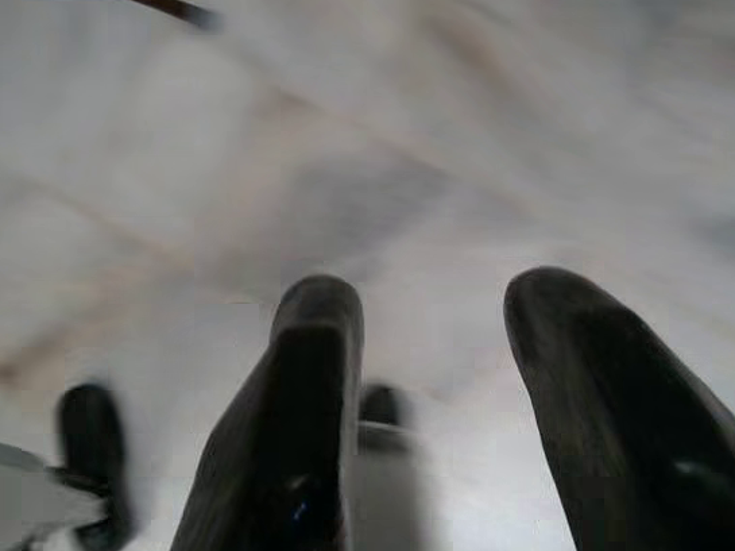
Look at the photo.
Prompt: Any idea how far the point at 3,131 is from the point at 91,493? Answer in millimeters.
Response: 512 mm

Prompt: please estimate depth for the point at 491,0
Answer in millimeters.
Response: Somewhere near 703 mm.

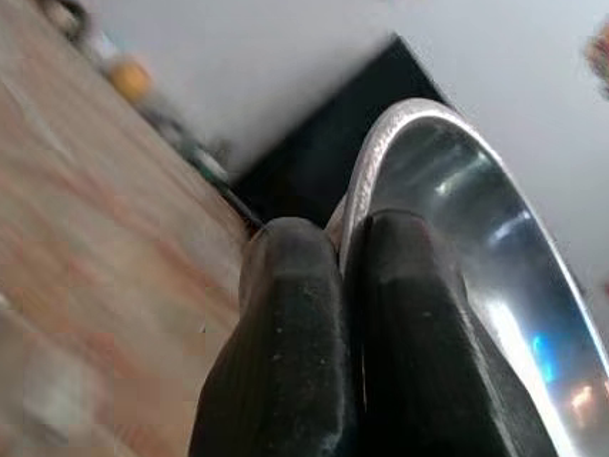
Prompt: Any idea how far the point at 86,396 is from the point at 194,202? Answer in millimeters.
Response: 505 mm

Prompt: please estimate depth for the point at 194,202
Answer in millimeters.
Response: Somewhere near 807 mm.

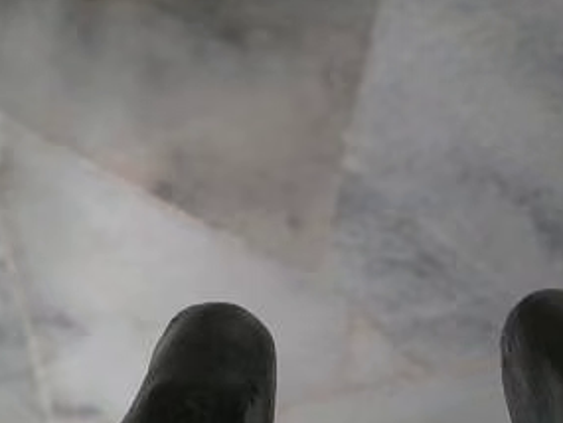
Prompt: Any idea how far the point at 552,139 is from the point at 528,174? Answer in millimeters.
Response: 35 mm

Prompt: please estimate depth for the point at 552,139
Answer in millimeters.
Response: Somewhere near 645 mm.

